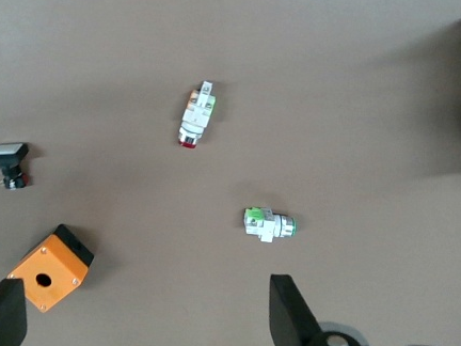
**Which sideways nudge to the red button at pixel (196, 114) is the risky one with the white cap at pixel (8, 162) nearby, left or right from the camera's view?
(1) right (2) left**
2

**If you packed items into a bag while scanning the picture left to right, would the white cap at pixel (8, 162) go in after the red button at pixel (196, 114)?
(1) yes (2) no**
2

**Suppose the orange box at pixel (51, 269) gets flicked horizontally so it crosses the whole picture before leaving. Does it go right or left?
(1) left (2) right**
2

